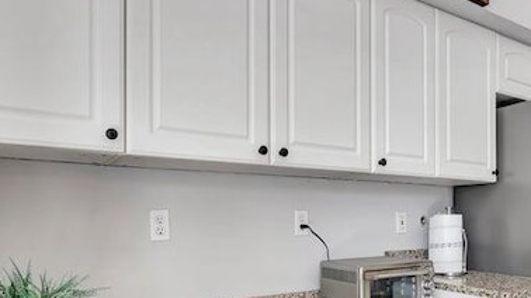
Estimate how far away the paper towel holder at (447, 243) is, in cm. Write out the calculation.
Edge pixels: (448, 210), (448, 276)
True size ≈ 31.7 cm
Size in pixels = 276 - 210 = 66 px
Focal length ≈ 420 px
Distance = focal length · true size / size in pixels = 420 · 31.7 / 66 = 201.7 cm
